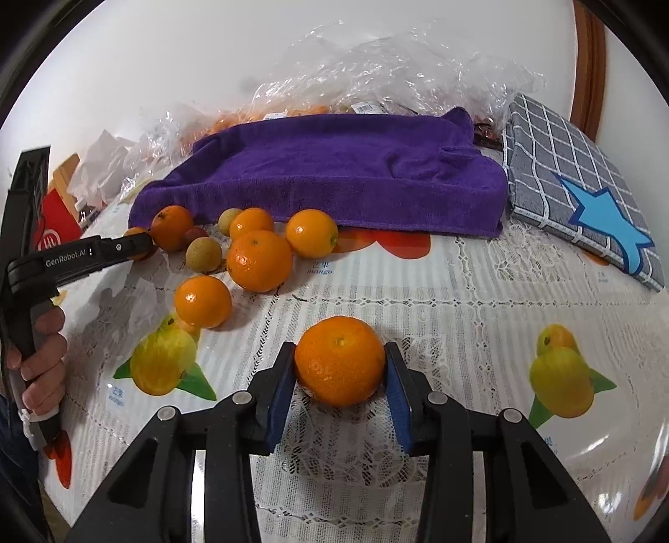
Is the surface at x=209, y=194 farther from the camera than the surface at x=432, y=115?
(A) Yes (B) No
(B) No
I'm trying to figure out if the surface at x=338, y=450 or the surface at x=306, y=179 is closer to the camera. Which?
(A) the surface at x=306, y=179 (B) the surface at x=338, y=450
(B) the surface at x=338, y=450
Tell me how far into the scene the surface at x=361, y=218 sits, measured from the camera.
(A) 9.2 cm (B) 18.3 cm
(B) 18.3 cm
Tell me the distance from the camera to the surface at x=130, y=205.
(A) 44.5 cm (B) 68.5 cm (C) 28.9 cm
(C) 28.9 cm
